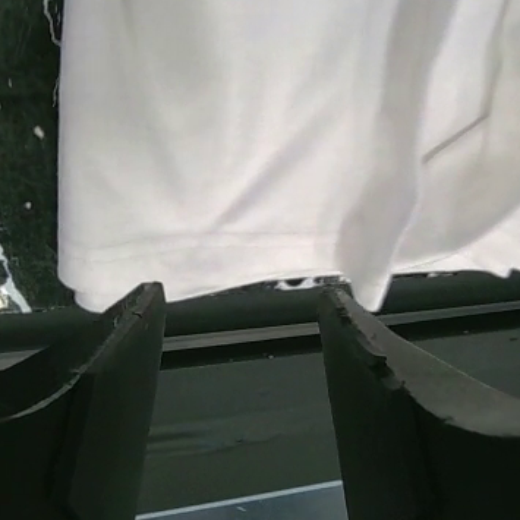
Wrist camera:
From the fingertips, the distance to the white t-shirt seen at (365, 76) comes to four inches.
